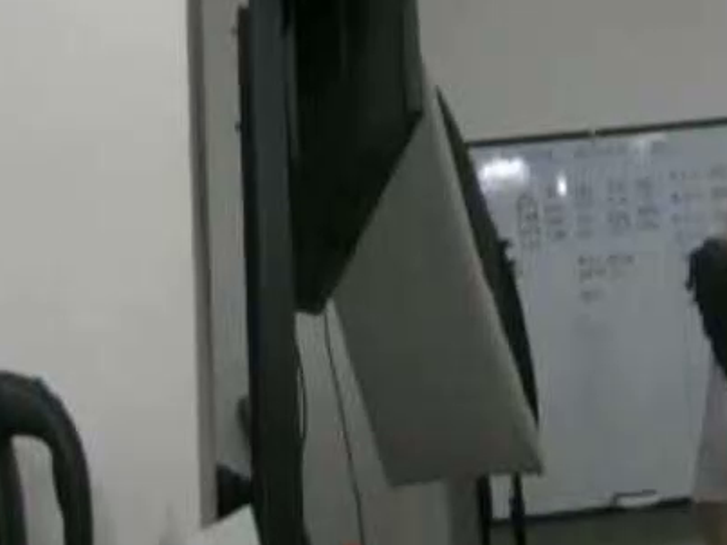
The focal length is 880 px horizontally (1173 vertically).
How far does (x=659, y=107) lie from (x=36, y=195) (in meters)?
2.756

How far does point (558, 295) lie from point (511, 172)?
321mm

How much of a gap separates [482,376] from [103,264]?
1145 mm

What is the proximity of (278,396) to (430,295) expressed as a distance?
938 mm

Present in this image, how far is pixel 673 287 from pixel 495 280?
1212 mm

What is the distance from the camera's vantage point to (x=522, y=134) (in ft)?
10.368

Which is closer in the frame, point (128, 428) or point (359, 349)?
point (128, 428)

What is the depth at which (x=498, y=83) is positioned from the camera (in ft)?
10.424

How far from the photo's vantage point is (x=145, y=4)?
0.904 meters

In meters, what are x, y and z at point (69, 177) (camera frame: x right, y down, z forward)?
(-0.300, -0.072, 0.870)

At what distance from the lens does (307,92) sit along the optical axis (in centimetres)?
118.2

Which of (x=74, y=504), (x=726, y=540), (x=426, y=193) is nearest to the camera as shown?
(x=74, y=504)

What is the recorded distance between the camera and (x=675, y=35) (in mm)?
3287

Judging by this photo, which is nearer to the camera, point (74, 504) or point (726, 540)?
point (74, 504)

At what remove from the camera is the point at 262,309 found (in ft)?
3.344

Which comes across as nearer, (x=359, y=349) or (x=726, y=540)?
(x=726, y=540)

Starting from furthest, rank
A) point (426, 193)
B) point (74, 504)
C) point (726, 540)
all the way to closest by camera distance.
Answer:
point (426, 193) > point (726, 540) > point (74, 504)

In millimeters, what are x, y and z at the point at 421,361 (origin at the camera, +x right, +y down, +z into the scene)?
(121, 147, 1996)

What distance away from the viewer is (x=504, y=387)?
1849mm

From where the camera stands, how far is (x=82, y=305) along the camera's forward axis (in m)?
0.856

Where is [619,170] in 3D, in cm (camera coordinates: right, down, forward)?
(80.2, -24.6, 292.3)

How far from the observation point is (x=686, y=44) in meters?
3.286

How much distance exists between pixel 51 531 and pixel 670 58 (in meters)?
2.911
